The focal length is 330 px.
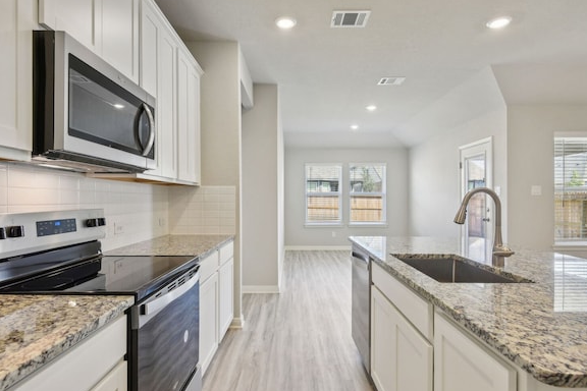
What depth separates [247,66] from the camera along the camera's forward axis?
3.62 meters

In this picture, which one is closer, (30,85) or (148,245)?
(30,85)

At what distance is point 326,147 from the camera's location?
7905mm

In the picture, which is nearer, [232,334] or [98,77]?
[98,77]

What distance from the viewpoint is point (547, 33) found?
2971 millimetres

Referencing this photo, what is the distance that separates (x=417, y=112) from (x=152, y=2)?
4852mm

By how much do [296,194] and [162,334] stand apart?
6.62 meters

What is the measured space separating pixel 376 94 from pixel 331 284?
2.78 meters

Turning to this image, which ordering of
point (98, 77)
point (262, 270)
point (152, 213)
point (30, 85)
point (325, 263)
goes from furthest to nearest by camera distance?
point (325, 263) → point (262, 270) → point (152, 213) → point (98, 77) → point (30, 85)

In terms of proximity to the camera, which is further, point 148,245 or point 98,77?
point 148,245

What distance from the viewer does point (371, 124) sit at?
6.73m

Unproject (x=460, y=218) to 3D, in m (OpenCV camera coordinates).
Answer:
(0.85, 0.12, 1.71)

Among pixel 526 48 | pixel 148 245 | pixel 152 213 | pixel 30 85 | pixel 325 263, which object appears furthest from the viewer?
pixel 325 263

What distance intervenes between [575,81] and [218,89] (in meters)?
4.11

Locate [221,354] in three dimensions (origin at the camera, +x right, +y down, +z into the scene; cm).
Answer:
(-56, 124, 257)

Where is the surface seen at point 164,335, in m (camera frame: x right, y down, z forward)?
(-0.52, 0.57, 1.34)

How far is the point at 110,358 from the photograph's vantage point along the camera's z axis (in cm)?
99

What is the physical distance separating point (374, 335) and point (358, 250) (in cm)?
61

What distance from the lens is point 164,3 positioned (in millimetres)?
2454

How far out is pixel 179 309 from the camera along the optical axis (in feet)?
5.03

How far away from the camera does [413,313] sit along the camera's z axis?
51.6 inches

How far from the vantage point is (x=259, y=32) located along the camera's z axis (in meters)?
2.89

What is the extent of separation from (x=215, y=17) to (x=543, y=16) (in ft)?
8.58
